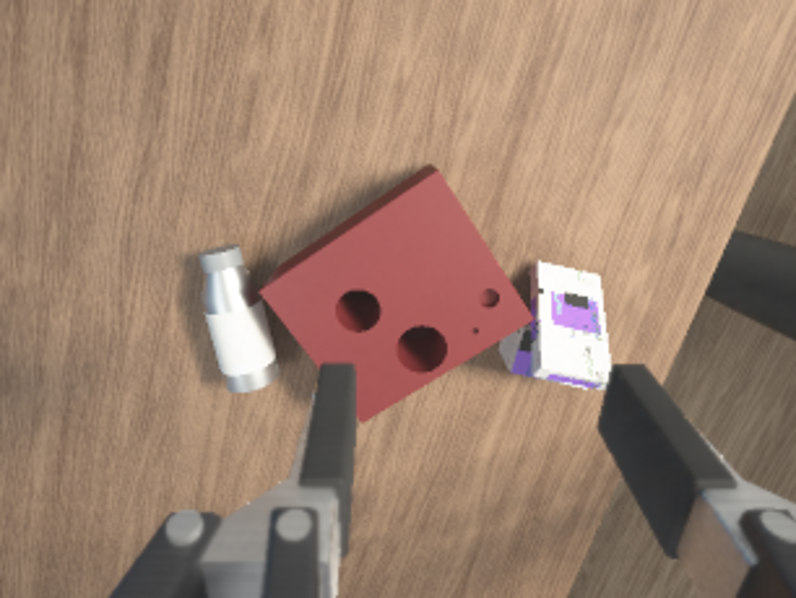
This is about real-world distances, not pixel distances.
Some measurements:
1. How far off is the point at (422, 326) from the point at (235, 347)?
Roughly 14.7 cm.
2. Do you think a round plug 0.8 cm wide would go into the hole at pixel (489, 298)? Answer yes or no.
Yes.
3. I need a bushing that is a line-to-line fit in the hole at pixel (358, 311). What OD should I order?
Roughly 3.1 cm.
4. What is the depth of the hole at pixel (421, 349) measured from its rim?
Roughly 6.1 cm.
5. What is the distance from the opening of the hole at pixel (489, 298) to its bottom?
Roughly 0.8 cm.
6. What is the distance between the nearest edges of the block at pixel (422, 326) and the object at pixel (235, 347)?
Roughly 1.5 cm.
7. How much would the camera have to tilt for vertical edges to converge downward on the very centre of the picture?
Roughly 19 deg.
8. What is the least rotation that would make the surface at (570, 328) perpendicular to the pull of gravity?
Roughly 50 deg.
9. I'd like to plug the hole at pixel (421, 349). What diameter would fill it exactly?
Roughly 3.6 cm.
